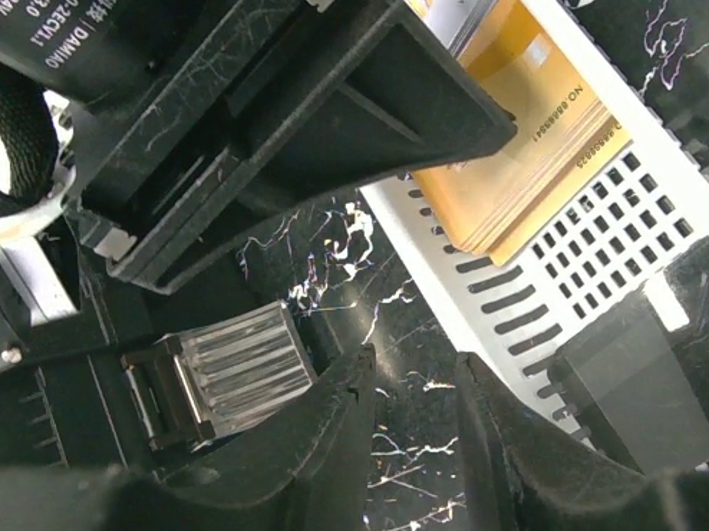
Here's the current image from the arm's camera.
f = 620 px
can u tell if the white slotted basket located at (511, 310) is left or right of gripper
right
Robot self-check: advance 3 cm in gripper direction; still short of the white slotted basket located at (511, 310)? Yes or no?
Yes.
